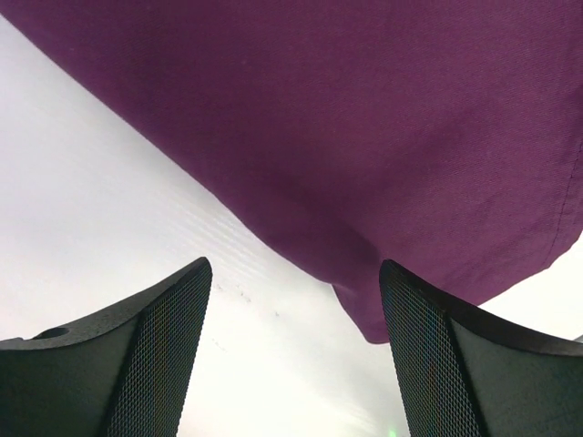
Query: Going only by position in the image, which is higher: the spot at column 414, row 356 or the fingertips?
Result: The fingertips
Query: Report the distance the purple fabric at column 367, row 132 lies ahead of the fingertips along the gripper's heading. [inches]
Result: 1.7 in
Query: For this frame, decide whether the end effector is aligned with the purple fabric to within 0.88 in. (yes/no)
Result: No
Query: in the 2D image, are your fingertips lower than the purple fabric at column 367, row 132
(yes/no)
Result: Yes
